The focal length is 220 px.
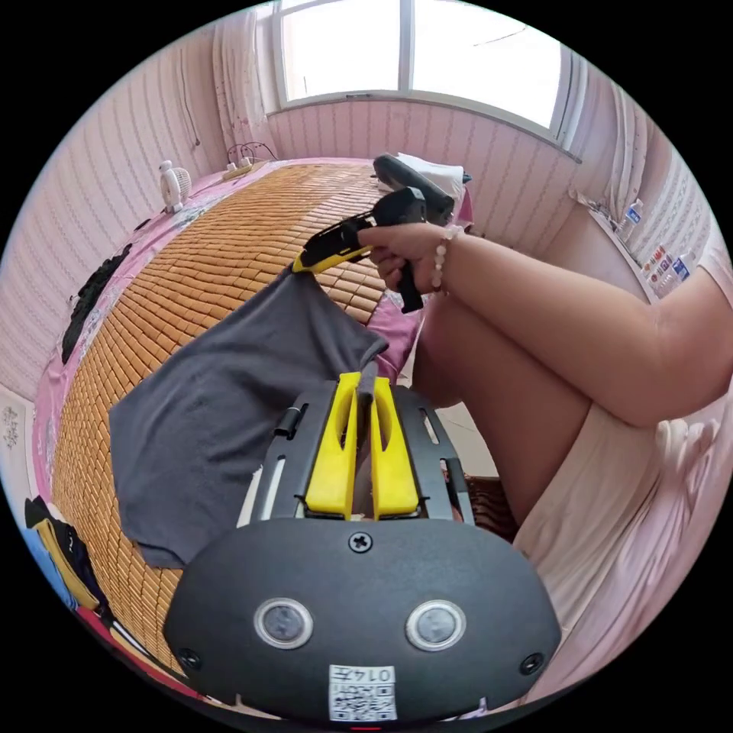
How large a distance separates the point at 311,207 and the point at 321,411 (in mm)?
714

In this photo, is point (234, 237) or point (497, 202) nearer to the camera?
point (234, 237)

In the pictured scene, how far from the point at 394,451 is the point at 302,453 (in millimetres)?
34

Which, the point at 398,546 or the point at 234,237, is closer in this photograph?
the point at 398,546

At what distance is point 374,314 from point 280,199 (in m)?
0.665

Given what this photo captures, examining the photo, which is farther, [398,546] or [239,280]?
[239,280]

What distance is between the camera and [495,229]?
138.7cm

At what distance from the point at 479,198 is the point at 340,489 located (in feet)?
6.502

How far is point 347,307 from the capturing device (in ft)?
1.189

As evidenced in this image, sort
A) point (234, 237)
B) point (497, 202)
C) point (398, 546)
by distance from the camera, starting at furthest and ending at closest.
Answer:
point (497, 202)
point (234, 237)
point (398, 546)

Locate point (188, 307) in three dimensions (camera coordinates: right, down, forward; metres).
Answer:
(-0.425, -0.155, 0.385)

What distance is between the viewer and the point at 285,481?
0.208 feet

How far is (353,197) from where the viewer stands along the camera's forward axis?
0.564 metres

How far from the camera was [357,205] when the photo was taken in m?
0.537

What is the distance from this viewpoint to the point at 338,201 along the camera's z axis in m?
0.550

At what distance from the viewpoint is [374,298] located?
372mm

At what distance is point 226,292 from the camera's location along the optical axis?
0.392 metres

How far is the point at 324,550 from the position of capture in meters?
0.042

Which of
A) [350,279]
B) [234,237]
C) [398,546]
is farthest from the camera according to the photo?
[234,237]

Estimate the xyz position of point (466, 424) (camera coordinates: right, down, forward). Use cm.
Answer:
(44.5, 23.5, 90.5)

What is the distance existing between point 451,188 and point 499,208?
1.225 meters

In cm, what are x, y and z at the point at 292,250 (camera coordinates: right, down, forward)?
(-18.0, -28.7, 43.9)
